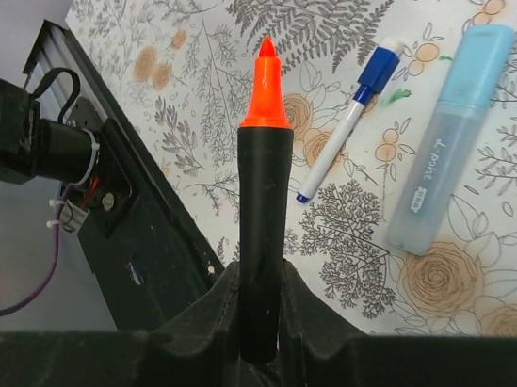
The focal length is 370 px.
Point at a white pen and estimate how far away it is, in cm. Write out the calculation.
Location: (380, 67)
Endpoints: (299, 201), (397, 39)
Size in the image = sqrt((397 - 299)^2 + (201 - 39)^2) = 189 px
Physical size: about 11.5 cm
Distance = focal length * physical size / size in the image = 370 * 11.5 / 189 = 22.5 cm
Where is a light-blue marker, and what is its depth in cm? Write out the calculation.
Location: (483, 53)
Endpoints: (405, 251), (493, 24)
Size in the image = sqrt((493 - 405)^2 + (251 - 24)^2) = 243 px
Physical size: about 11.7 cm
Distance = focal length * physical size / size in the image = 370 * 11.7 / 243 = 17.8 cm
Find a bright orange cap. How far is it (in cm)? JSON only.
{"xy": [266, 110], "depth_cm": 10.3}
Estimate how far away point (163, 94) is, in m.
0.36
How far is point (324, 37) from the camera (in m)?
0.26
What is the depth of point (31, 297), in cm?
41.4
